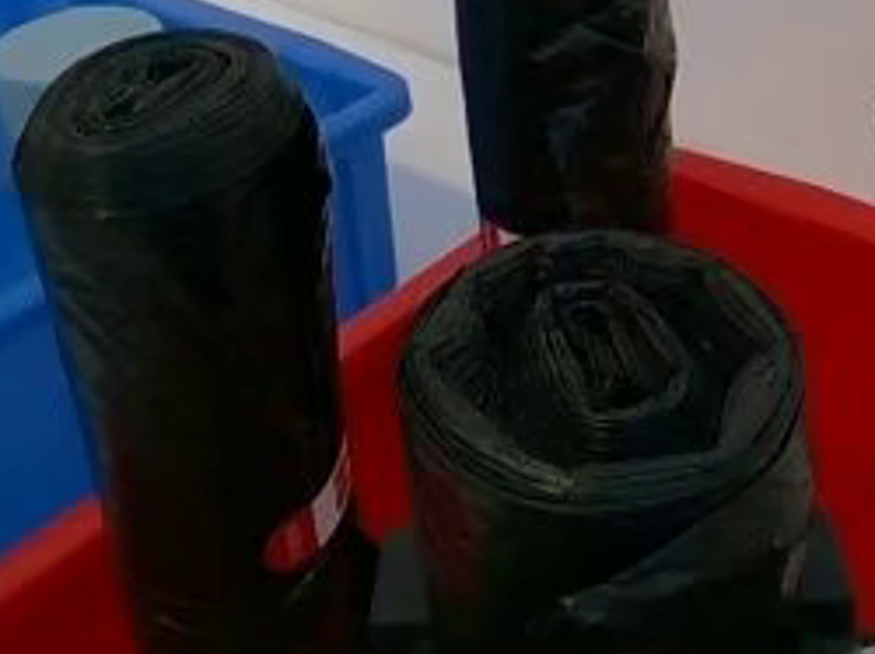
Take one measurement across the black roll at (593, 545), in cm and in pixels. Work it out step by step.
Actual size ~ 3.7 cm
Edge pixels: (425, 560), (805, 527)
Size in pixels = sqrt((805 - 425)**2 + (560 - 527)**2) = 381 px
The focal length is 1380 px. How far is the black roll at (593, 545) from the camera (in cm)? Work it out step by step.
Distance = focal length * actual size / size in pixels = 1380 * 3.7 / 381 = 13.4 cm
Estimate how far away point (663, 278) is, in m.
0.145
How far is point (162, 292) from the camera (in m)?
0.186
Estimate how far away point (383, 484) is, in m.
0.304
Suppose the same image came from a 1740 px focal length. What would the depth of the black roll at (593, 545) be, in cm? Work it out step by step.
Distance = focal length * actual size / size in pixels = 1740 * 3.7 / 381 = 16.9 cm
